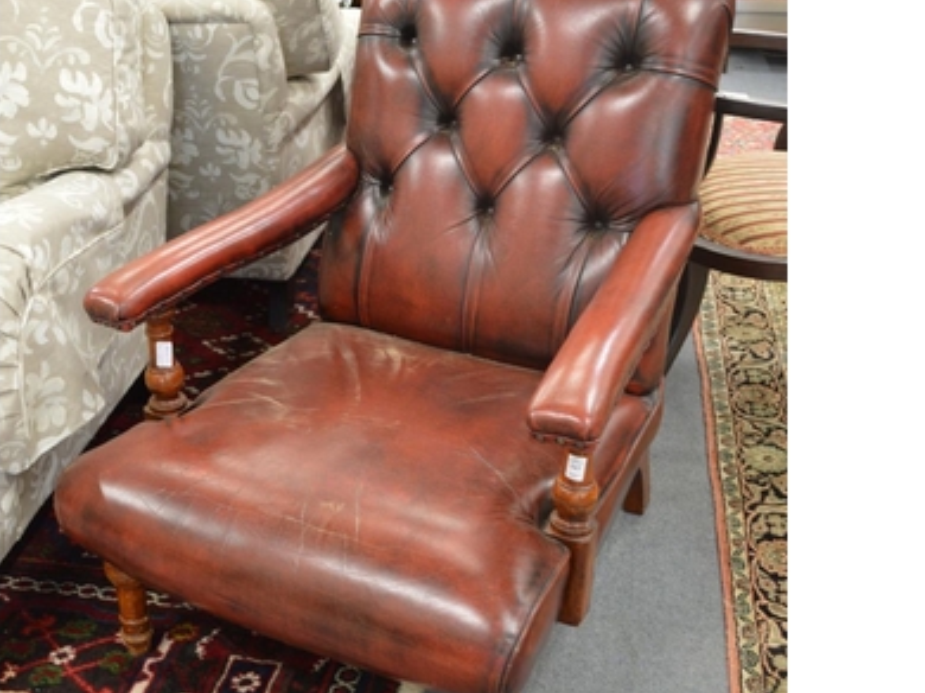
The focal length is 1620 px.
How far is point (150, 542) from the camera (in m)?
1.869
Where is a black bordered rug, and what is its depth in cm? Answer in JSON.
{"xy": [193, 660], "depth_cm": 208.9}
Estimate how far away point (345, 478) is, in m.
1.840
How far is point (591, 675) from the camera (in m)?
2.069
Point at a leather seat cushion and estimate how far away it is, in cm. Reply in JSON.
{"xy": [347, 509], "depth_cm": 180.7}
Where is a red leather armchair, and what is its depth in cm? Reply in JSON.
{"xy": [439, 333], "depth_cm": 212.4}
